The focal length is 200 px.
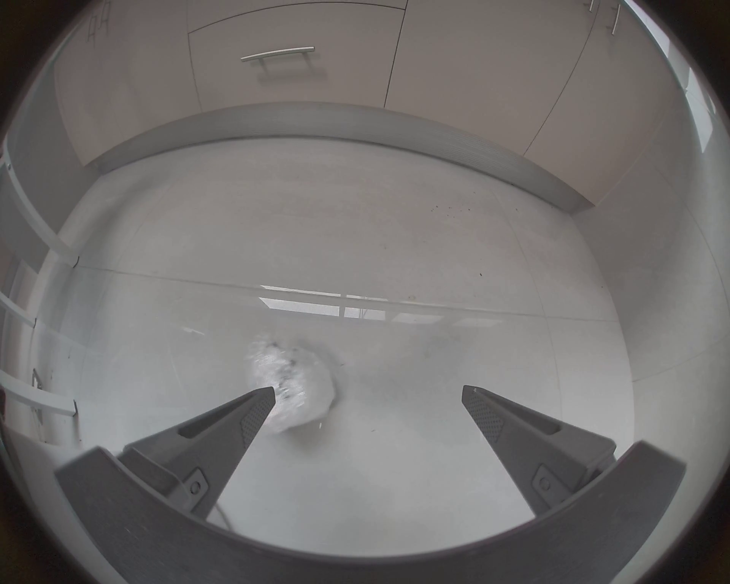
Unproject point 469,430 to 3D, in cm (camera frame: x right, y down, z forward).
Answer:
(12.6, 16.7, 19.0)

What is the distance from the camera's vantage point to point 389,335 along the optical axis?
233mm

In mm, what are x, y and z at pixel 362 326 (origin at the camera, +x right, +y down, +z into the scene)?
(-2, 40, 234)

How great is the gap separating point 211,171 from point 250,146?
0.13m

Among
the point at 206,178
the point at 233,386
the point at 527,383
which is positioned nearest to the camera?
the point at 233,386

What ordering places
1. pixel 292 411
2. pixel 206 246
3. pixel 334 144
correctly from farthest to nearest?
pixel 334 144
pixel 206 246
pixel 292 411

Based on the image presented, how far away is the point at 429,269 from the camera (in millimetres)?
288

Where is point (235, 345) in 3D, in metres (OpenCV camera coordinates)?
(-0.151, 0.061, 0.199)

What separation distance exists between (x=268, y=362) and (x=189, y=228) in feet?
1.01

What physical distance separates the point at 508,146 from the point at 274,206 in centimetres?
57.5

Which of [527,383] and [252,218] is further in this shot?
[252,218]

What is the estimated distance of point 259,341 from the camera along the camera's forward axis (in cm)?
20.6

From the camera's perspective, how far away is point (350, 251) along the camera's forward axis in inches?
11.10

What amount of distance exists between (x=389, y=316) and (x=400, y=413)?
11.4cm

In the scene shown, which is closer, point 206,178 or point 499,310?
point 499,310

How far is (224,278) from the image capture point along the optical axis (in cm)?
23.4

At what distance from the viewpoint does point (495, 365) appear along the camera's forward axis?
232 millimetres

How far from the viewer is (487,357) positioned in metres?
0.24

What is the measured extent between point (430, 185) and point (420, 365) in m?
0.39

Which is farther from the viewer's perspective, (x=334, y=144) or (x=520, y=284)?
(x=334, y=144)

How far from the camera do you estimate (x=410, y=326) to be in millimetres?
242

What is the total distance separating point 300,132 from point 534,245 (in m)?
0.67

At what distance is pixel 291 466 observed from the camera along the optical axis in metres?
0.15
